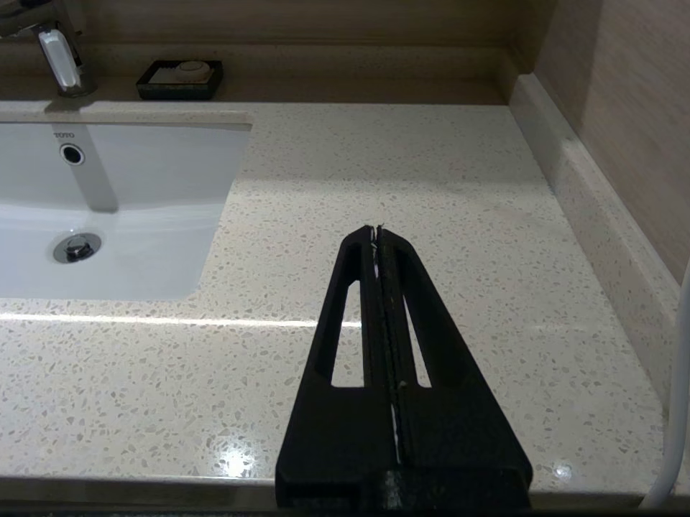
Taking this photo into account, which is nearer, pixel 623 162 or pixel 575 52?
pixel 623 162

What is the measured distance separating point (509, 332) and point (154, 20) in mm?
561

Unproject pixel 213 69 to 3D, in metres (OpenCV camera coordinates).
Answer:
(-0.166, -0.238, 0.581)

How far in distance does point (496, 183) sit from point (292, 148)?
0.202 meters

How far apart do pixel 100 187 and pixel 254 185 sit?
0.291m

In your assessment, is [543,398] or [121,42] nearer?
[543,398]

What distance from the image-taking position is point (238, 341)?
292mm

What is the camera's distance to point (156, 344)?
0.291 meters

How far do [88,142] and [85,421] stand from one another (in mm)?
418

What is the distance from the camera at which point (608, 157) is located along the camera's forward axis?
33.9 centimetres

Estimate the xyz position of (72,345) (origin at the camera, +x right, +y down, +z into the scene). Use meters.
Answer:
(-0.173, 0.055, 0.291)

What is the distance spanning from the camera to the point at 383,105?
53.0 centimetres

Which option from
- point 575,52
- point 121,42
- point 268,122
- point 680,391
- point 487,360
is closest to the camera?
point 680,391

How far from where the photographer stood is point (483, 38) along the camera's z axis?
0.567 m

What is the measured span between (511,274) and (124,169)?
1.586 ft

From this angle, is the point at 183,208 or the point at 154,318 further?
the point at 183,208

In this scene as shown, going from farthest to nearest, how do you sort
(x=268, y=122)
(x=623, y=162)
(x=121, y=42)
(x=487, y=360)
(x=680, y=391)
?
(x=121, y=42)
(x=268, y=122)
(x=623, y=162)
(x=487, y=360)
(x=680, y=391)

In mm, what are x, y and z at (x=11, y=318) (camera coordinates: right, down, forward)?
(-224, 40, 307)

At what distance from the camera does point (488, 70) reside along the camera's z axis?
576 millimetres

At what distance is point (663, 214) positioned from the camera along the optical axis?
0.929 ft

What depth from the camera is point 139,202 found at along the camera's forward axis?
1.983ft

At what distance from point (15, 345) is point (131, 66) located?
1.458ft

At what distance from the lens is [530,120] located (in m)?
0.442
